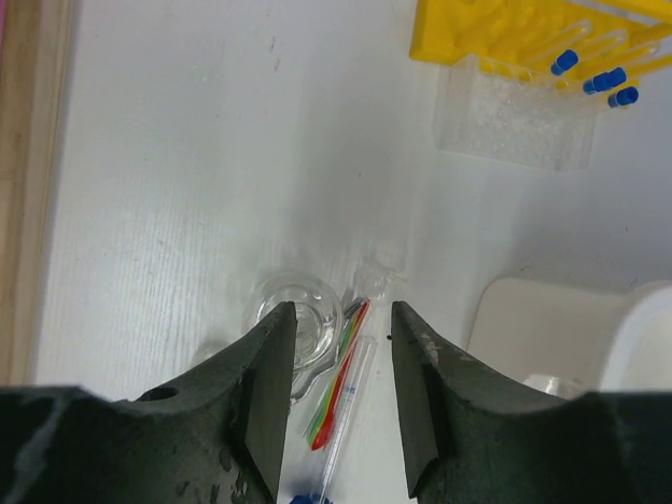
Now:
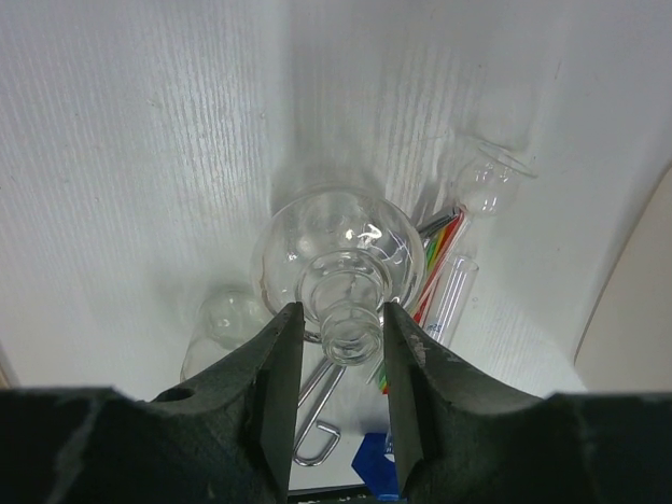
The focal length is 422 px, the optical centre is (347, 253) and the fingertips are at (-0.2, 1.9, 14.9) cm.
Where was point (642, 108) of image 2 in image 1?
[463, 256]
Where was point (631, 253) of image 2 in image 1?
[473, 343]
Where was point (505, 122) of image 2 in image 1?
[390, 255]
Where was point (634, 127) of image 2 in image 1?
[461, 265]
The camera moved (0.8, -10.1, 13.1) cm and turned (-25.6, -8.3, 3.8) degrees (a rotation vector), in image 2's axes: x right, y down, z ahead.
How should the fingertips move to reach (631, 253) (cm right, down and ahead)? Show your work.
Match in image 1: (473, 343)
Lens distortion: small
Corrected for the turn = (473, 343) rotated by (25.6, 8.3, -3.8) degrees = (545, 139)
Shift in y = 139 - 253 = -114 px
Pixels from centre = 139 - 253 = -114 px
Depth = (focal length * move down - pixels from centre * move ahead) / shift = (422 * (-10.1) - (-114) * 13.1) / (-114) = (-4262.2 - (-1493.4)) / (-114) = -2768.8 / (-114) = 24.3 cm
Right of the camera ~ 16.6 cm
Down from the camera ~ 0.0 cm
Offset = (right, down, depth) - fingertips = (16.6, 0.0, 24.3) - (-0.2, 1.9, 14.9) = (16.8, -1.9, 9.4) cm
Between the fingers? no
